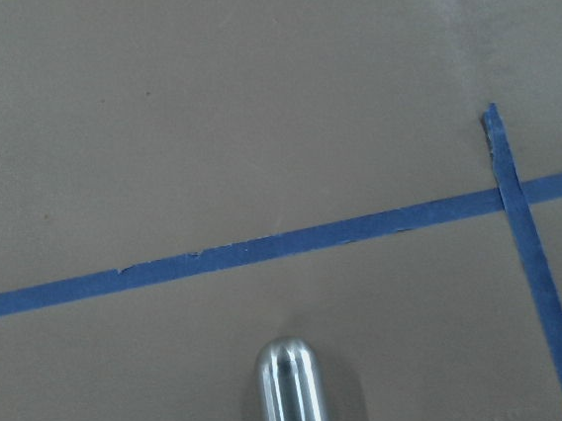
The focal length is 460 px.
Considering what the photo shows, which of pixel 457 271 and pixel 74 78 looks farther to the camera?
pixel 74 78

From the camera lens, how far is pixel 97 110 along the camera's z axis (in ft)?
0.656

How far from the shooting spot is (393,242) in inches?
6.97

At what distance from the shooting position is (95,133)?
198 millimetres

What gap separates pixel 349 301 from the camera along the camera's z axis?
0.174 m

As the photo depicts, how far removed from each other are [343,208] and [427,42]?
79 millimetres

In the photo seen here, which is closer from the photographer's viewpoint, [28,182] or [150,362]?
[150,362]

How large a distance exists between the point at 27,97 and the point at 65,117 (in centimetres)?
2.1

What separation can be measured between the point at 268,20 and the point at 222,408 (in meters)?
0.160

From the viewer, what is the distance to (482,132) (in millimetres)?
183

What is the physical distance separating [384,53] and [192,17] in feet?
0.279

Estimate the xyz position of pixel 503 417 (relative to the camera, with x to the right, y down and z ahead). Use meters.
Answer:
(0.079, 0.074, 0.161)

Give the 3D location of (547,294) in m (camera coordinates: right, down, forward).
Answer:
(0.099, 0.031, 0.168)

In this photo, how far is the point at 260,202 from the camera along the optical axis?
185mm

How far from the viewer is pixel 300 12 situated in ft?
0.660

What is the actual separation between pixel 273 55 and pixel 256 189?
0.059 metres

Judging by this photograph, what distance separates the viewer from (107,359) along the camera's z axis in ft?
0.582

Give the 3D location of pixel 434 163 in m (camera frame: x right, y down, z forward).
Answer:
(0.061, -0.019, 0.182)

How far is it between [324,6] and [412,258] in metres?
0.114

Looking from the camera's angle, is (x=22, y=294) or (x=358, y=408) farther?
(x=22, y=294)

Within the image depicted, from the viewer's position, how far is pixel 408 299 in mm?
172
